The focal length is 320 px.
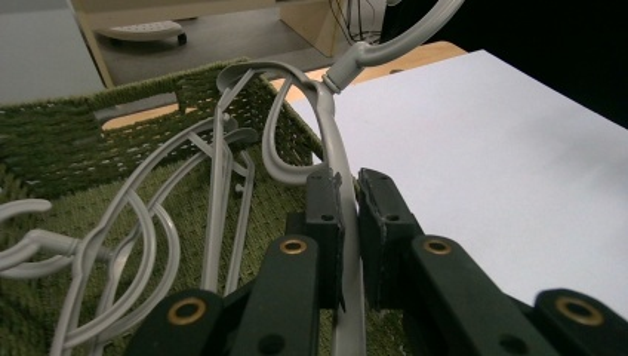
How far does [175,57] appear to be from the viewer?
168.4cm

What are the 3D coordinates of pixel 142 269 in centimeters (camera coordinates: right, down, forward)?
(-13.2, 7.0, 24.6)

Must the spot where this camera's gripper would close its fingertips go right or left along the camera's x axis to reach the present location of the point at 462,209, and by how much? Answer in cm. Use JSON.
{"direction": "right", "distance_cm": 18.0}

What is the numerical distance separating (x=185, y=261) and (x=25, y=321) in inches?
4.70

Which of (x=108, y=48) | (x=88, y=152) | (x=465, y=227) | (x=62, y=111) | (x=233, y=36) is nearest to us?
(x=62, y=111)

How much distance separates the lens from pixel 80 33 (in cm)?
113.2

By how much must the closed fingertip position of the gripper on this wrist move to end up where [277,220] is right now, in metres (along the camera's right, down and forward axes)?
(-0.051, 0.039, 0.245)

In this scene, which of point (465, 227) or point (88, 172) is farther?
point (465, 227)

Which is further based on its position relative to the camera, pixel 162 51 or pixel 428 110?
pixel 162 51

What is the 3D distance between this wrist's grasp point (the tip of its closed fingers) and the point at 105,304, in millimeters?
225

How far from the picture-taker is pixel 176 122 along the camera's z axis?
373 millimetres

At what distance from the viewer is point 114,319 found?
21.5 centimetres

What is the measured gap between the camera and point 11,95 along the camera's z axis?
44.16 inches

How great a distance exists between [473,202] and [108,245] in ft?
1.397

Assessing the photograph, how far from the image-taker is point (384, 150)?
0.469 meters

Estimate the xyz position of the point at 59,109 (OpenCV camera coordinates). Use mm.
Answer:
(-236, -64, 295)

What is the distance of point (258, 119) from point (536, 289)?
37.0 centimetres

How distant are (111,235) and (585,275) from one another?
1.707 feet

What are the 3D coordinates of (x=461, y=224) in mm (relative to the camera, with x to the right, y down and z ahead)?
(180, 57, 393)

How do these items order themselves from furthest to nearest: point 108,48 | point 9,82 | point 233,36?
point 233,36, point 108,48, point 9,82

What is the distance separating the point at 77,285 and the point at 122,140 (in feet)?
0.605

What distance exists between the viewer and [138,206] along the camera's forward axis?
267 millimetres

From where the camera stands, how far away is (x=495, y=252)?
371 millimetres

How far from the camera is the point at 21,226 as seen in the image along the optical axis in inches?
11.31

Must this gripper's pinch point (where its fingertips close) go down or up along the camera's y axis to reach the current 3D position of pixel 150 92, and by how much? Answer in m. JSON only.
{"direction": "up", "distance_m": 0.095}

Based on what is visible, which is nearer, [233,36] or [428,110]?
[428,110]

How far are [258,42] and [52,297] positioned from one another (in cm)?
186.2
